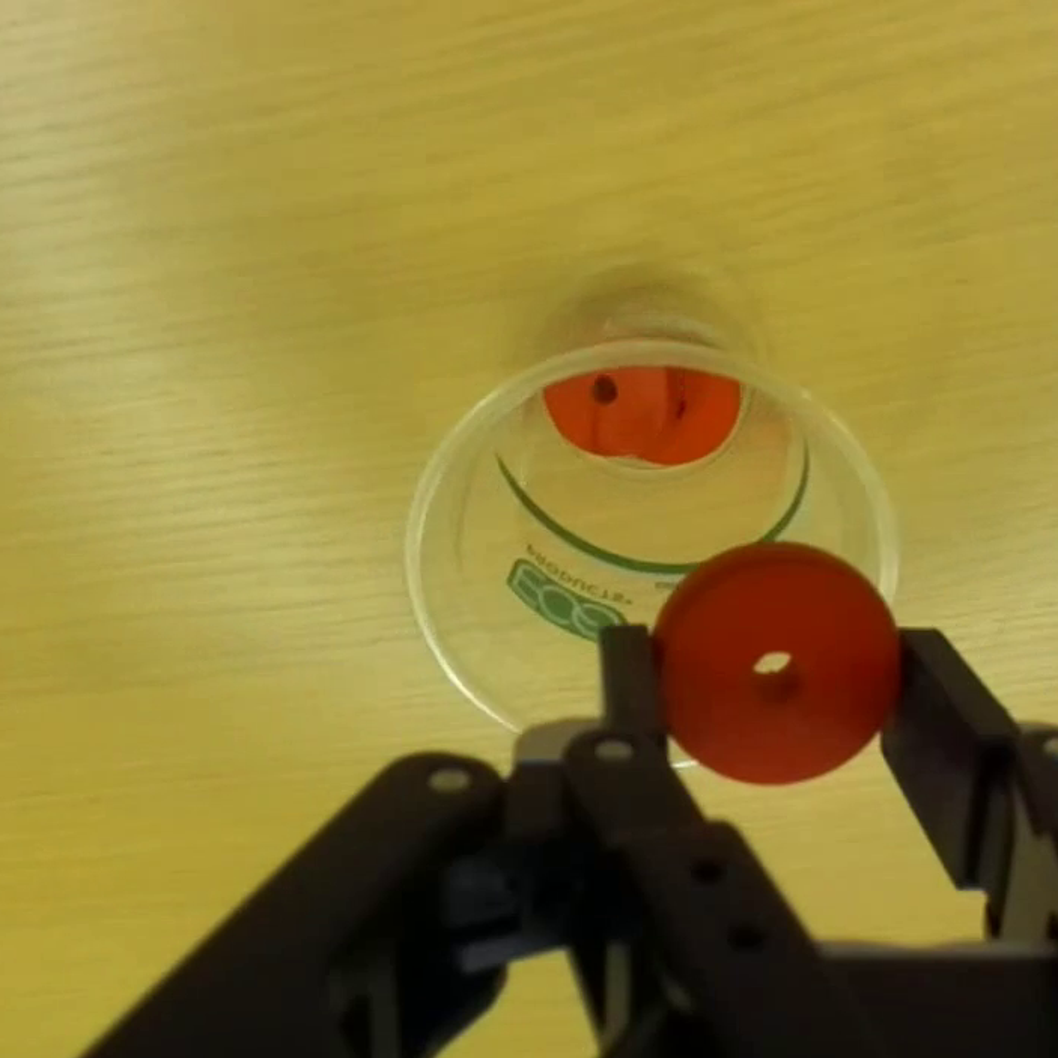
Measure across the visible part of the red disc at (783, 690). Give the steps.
Real size ~ 3.7 cm
Edge pixels: (765, 542), (795, 781)
Size in pixels = sqrt((795 - 765)**2 + (781 - 542)**2) = 241 px
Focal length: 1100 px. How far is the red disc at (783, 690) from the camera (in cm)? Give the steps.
Distance from the camera = focal length * real size / size in pixels = 1100 * 3.7 / 241 = 16.9 cm
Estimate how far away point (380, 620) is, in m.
0.353
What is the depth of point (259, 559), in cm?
34.4
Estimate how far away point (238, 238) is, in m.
0.294
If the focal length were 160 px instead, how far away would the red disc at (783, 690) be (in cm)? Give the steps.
Distance from the camera = focal length * real size / size in pixels = 160 * 3.7 / 241 = 2.5 cm
